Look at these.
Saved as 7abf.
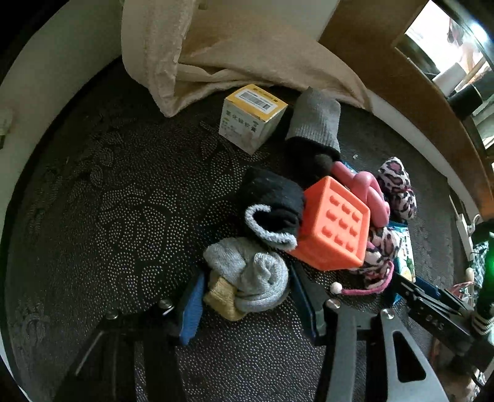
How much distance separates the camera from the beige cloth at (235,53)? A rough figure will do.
7 inches

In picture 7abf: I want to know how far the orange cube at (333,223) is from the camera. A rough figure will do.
5 inches

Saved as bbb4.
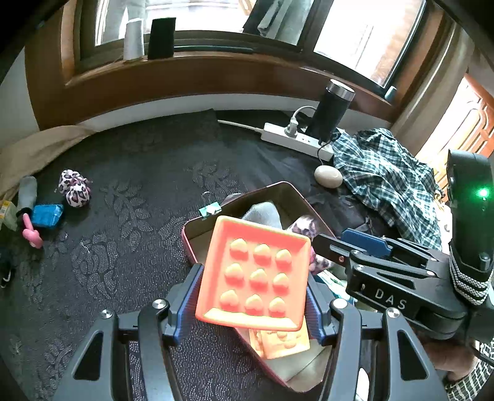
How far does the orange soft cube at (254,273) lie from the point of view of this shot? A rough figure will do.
3 inches

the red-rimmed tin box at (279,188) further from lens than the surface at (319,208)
no

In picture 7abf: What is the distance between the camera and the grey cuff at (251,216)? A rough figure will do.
4 inches

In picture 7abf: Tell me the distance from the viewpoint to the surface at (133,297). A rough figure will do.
5 inches

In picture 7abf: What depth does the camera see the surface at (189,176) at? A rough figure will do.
7 inches

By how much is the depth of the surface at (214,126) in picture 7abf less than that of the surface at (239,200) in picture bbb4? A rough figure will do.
2 inches

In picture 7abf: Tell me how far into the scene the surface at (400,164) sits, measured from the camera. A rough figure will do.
7 inches

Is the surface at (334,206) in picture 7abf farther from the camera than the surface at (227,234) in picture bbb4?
yes

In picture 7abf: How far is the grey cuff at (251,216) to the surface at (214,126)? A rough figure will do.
5 inches

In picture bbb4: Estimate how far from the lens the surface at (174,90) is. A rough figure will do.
14 inches

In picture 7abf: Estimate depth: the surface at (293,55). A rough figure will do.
8 inches

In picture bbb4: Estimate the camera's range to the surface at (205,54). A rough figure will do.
13 inches

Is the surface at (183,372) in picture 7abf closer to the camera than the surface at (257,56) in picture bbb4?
yes

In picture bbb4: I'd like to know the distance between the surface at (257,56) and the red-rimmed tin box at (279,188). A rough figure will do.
16 inches

